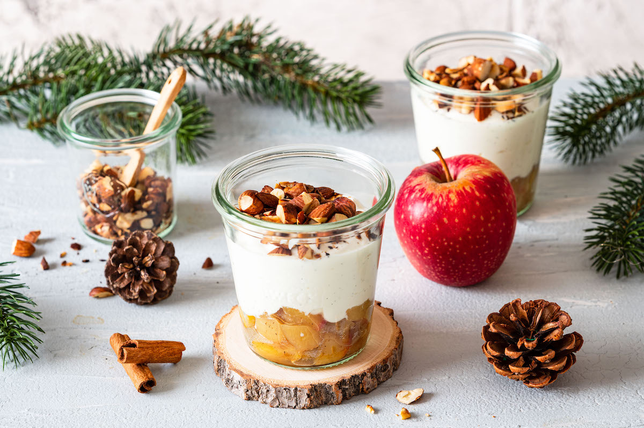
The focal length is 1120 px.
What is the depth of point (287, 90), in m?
0.792
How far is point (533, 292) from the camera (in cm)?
64.0
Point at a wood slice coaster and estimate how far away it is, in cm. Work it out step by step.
Position in the image: (300, 380)
Endpoints: (215, 371), (399, 362)
Apparent size = √((399 - 215)² + (371 - 362)²) = 184 px
Actual size ≈ 9.3 cm
Depth = focal length · actual size / apparent size = 1120 · 9.3 / 184 = 56.6 cm
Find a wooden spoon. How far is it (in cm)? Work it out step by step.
Position in the image: (154, 123)
Endpoints: (124, 183), (182, 67)
Apparent size = √((182 - 124)² + (183 - 67)²) = 130 px
Actual size ≈ 7.7 cm
Depth = focal length · actual size / apparent size = 1120 · 7.7 / 130 = 66.3 cm
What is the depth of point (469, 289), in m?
0.645
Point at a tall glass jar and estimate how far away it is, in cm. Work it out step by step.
Position in the image: (305, 258)
Endpoints: (305, 366), (307, 144)
Apparent size = √((307 - 305)² + (366 - 144)²) = 222 px
Actual size ≈ 10.9 cm
Depth = focal length · actual size / apparent size = 1120 · 10.9 / 222 = 55.0 cm
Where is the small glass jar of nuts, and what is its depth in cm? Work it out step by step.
Position in the image: (122, 162)
Endpoints: (109, 90), (132, 230)
Apparent size = √((132 - 109)² + (230 - 90)²) = 142 px
Actual size ≈ 8.6 cm
Depth = focal length · actual size / apparent size = 1120 · 8.6 / 142 = 67.8 cm
